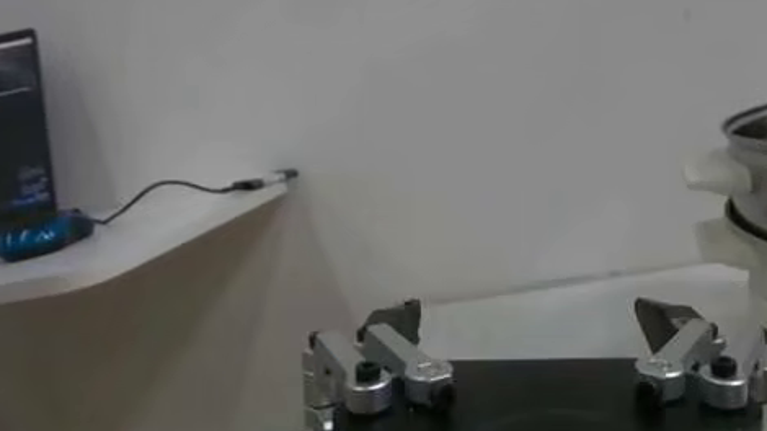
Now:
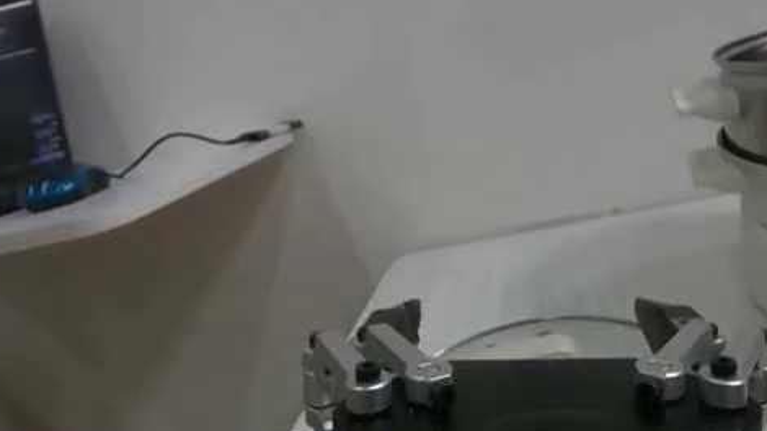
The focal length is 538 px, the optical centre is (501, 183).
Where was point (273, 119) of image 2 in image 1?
[267, 168]
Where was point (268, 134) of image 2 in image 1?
[262, 183]
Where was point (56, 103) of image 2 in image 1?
[46, 146]
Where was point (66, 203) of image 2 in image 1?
[45, 253]
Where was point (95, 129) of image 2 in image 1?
[83, 172]
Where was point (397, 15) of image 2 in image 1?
[400, 70]
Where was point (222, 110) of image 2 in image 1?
[216, 157]
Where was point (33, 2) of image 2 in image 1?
[32, 41]
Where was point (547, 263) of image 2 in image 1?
[544, 329]
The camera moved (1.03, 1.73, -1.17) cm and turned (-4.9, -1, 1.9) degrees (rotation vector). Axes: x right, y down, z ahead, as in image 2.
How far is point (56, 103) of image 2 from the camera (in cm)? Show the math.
In image 1: (46, 146)
Lens distortion: small
Without the rotation = (46, 146) rotated by (4.9, 1, -1.9) degrees = (56, 115)
Parallax in y = 115 − 103 = 12 px
Pixels from centre = 115 − 183 = -68 px
Depth = (focal length × move down − pixels from centre × move ahead) ÷ parallax = (538 × 1.73 − (-68) × (-1.17)) ÷ 12 = (930.74 − 79.56) ÷ 12 = 851.18 ÷ 12 = 70.9 cm
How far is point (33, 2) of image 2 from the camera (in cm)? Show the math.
In image 1: (32, 41)
Lens distortion: small
Without the rotation = (32, 41) rotated by (4.9, 1, -1.9) degrees = (32, 9)
Parallax in y = 9 − 2 = 7 px, too small to triangulate
Depth ≈ 71.3 cm
